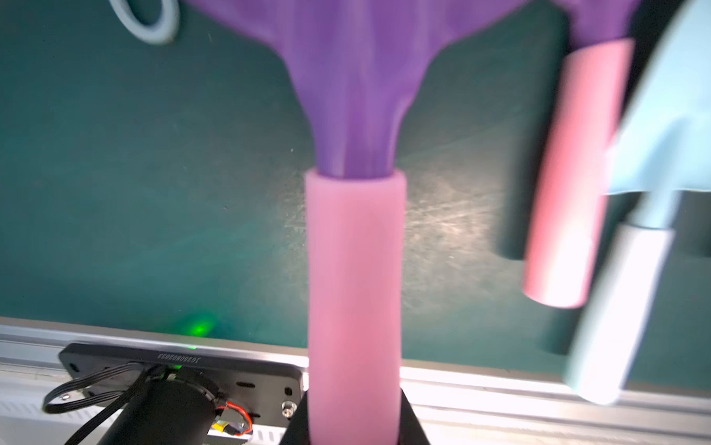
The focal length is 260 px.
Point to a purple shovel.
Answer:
(354, 272)

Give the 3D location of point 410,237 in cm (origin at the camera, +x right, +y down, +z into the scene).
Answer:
(3.2, 0.9, 15.7)

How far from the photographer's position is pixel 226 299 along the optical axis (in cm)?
19.0

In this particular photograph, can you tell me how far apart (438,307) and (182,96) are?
187 millimetres

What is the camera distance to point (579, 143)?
11.4 cm

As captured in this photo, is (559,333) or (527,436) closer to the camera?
(559,333)

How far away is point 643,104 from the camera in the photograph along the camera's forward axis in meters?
0.11

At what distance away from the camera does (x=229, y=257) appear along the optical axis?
17.3 cm

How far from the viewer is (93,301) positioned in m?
0.20

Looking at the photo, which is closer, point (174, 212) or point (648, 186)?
point (648, 186)

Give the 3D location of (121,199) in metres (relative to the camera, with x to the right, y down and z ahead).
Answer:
(-0.141, -0.013, 0.159)

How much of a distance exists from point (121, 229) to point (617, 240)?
0.29 metres

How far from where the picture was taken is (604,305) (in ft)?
0.49

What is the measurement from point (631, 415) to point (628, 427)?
20mm

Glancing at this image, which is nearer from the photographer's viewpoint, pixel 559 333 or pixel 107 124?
pixel 107 124

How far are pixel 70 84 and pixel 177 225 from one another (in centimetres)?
7.8

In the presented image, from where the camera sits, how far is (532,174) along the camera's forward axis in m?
0.14

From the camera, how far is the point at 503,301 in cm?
17.4
